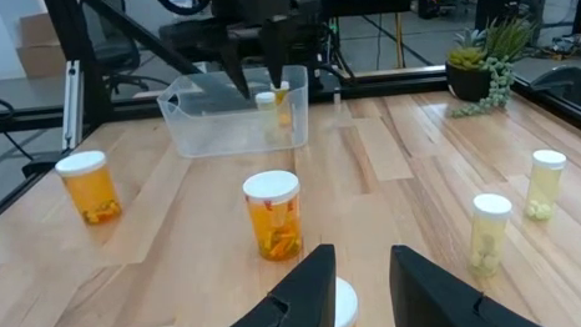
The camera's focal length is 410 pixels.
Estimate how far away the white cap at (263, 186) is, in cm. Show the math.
Real size ≈ 4.5 cm
Edge pixels: (243, 186), (298, 186)
Size in pixels = 298 - 243 = 55 px
Depth = focal length × real size / size in pixels = 410 × 4.5 / 55 = 33.5 cm
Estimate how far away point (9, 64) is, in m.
4.485
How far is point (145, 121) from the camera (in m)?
0.694
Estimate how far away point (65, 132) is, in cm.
61.4
